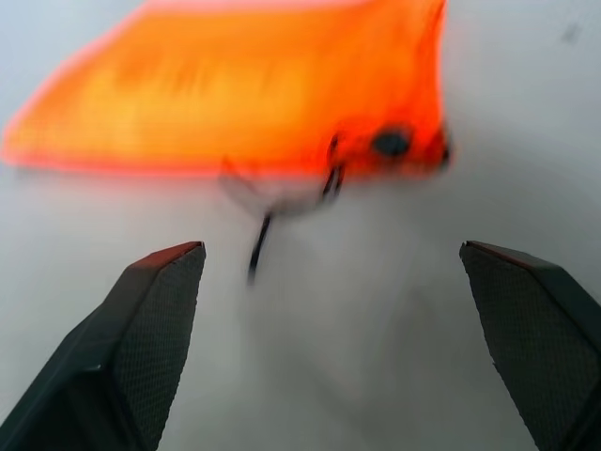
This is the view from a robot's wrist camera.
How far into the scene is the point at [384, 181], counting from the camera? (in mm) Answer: 134
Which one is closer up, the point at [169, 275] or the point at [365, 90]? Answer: point at [169, 275]
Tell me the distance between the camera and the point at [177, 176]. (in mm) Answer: 148
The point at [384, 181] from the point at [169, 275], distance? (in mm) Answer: 85
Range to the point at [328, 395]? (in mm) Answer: 95
